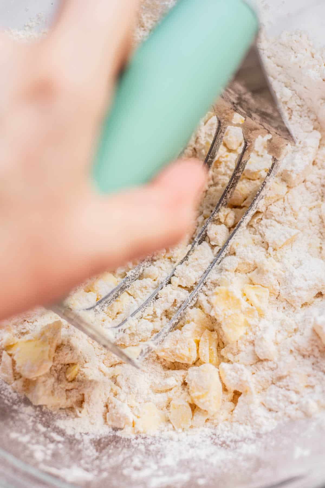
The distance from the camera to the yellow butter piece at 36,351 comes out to 0.19 meters.
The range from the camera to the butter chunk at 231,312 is 0.19 meters.
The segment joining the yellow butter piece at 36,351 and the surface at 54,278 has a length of 0.06 meters.
